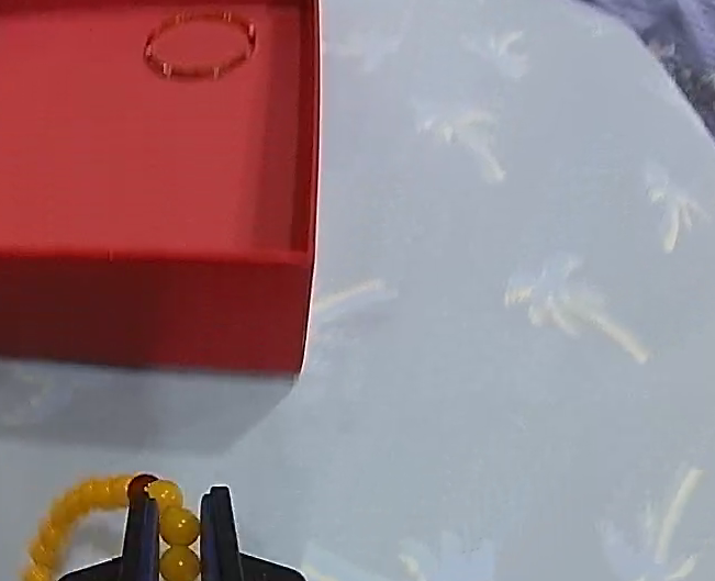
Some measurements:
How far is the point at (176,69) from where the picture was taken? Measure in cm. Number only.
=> 29.9
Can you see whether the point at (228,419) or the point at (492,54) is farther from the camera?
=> point at (492,54)
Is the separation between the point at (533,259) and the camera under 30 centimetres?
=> yep
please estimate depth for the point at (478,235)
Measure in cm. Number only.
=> 25.1
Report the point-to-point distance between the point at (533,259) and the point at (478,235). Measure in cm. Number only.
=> 2.2
